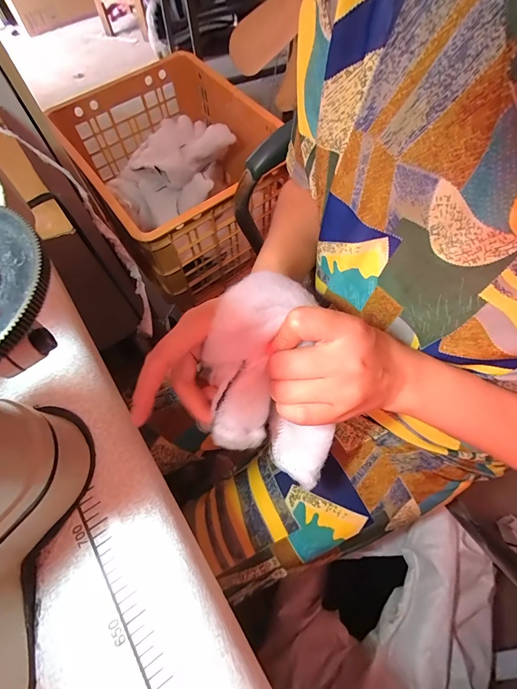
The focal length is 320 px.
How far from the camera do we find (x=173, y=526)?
0.20 meters

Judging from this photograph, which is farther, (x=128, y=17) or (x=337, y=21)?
(x=128, y=17)

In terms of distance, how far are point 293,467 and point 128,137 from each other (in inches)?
36.30

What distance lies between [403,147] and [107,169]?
87.5 cm

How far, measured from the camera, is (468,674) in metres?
0.49

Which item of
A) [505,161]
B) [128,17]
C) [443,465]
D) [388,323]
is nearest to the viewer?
[505,161]

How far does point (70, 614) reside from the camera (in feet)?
0.55

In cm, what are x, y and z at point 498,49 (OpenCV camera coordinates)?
(11.5, -14.1, 15.7)

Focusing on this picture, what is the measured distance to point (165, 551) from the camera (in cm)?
18.7

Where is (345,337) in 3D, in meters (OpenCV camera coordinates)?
(0.054, -0.005, 0.206)

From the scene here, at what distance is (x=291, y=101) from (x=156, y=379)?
897 mm

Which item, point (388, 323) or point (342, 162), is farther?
point (388, 323)

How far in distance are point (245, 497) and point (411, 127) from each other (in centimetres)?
34.9

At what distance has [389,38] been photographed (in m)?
0.19

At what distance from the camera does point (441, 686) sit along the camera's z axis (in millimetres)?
466

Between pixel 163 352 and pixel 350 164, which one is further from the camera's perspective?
pixel 350 164

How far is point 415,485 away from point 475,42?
1.182ft

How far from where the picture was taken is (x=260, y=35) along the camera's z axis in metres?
0.63

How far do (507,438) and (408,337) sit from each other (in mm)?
105

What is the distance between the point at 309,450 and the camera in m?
0.27

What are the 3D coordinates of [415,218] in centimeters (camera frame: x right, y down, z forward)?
(11.4, -9.1, 23.7)

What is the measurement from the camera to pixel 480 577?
0.56 m

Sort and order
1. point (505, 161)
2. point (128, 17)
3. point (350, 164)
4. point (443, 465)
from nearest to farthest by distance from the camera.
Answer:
point (505, 161) < point (350, 164) < point (443, 465) < point (128, 17)
